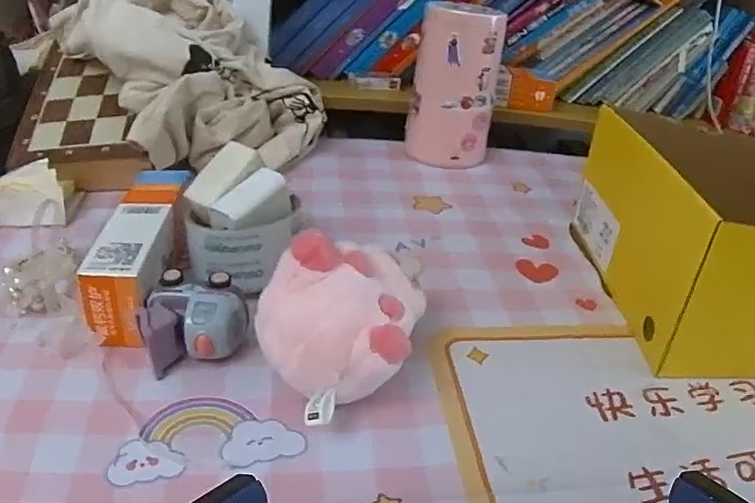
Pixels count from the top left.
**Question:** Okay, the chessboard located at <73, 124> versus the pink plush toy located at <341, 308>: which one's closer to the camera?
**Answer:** the pink plush toy

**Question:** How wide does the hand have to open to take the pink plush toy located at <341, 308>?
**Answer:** roughly 8.1 cm

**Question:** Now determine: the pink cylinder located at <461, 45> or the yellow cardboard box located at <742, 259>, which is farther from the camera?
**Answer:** the pink cylinder

